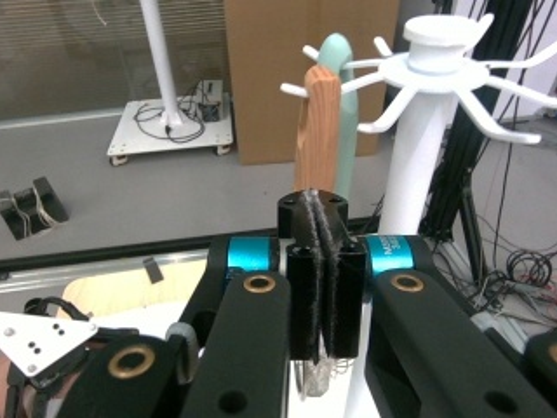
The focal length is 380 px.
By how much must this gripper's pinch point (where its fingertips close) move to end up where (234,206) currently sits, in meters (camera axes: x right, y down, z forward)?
(-0.206, -0.018, 1.581)

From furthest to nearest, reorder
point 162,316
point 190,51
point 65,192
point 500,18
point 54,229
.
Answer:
1. point 190,51
2. point 65,192
3. point 54,229
4. point 500,18
5. point 162,316

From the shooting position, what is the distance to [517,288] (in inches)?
51.46

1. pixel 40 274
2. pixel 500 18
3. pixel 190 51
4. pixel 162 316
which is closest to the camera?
pixel 162 316

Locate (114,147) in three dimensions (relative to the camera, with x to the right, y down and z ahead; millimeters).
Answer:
(-876, -329, 1989)

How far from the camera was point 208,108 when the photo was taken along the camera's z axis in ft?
7.014

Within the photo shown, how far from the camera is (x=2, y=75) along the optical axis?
2.228m

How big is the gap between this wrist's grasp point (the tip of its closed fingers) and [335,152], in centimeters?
5.7

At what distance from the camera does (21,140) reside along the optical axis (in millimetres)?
2224

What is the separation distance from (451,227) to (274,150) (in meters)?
0.910

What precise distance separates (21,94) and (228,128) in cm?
137.1

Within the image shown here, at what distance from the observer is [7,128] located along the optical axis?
2.349 meters

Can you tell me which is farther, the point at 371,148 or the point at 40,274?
the point at 371,148

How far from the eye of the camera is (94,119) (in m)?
2.386

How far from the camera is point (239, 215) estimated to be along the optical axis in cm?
165.3

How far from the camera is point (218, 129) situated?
209.1 cm

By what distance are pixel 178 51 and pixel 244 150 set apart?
0.833m

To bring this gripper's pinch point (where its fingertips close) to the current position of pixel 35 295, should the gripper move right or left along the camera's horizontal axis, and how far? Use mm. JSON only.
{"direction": "left", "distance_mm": 893}

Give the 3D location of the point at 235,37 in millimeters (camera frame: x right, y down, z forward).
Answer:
(-179, -718, 1574)

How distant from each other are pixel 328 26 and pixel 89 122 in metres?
1.615

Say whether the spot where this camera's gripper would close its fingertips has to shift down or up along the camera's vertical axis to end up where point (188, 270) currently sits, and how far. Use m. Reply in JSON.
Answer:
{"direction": "down", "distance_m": 0.098}

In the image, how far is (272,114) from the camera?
5.956ft

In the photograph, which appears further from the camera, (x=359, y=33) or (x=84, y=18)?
(x=84, y=18)

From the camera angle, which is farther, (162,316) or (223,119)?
(223,119)

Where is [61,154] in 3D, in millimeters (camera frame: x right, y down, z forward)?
(-1214, -307, 2082)

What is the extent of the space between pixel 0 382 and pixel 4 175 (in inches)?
78.74

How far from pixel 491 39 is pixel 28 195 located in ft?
5.788
